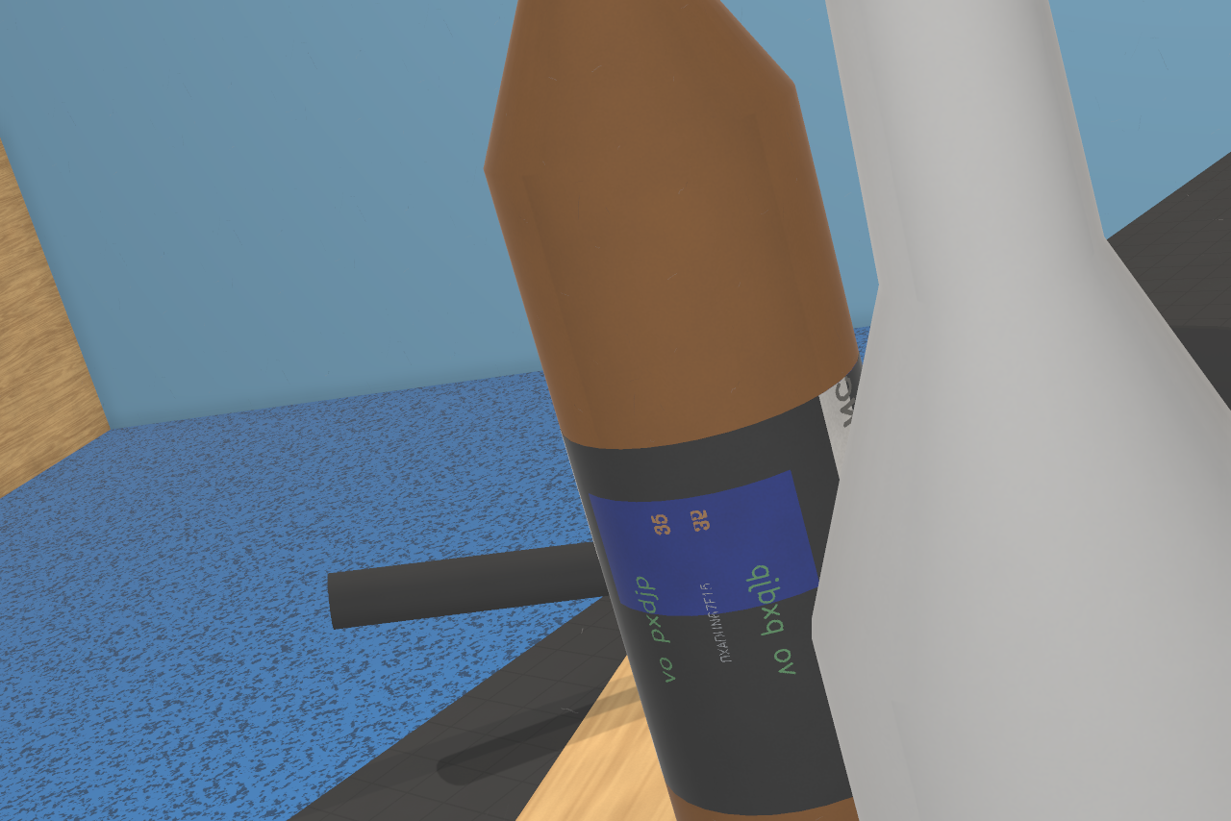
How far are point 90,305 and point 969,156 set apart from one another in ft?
12.794

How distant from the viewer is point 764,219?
0.459 m

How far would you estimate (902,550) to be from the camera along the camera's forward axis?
246mm

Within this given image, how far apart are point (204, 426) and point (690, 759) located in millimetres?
3463

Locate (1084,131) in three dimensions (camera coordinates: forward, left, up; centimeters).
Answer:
(295.3, -77.8, 46.4)

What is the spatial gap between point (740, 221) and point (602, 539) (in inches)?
4.09

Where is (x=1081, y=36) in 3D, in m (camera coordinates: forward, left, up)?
(2.896, -0.759, 0.610)

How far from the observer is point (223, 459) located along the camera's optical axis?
3.563m

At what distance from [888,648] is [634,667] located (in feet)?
0.914

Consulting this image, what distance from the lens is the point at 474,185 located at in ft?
11.291

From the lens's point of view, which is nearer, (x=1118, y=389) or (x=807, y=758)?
(x=1118, y=389)

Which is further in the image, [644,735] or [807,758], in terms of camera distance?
[644,735]

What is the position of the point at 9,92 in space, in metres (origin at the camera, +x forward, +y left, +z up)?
(3.795, 1.294, 0.678)

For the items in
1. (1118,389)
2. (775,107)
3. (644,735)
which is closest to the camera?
(1118,389)

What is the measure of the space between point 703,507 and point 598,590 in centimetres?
21.9

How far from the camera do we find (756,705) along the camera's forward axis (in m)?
0.493

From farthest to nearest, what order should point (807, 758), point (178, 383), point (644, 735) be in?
point (178, 383)
point (644, 735)
point (807, 758)

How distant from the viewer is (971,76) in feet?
0.756

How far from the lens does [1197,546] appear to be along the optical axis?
23.6 cm

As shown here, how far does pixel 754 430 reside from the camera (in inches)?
18.44

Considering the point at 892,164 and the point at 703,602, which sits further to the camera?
the point at 703,602

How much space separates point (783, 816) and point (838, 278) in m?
0.153

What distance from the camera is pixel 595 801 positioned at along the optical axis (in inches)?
24.37
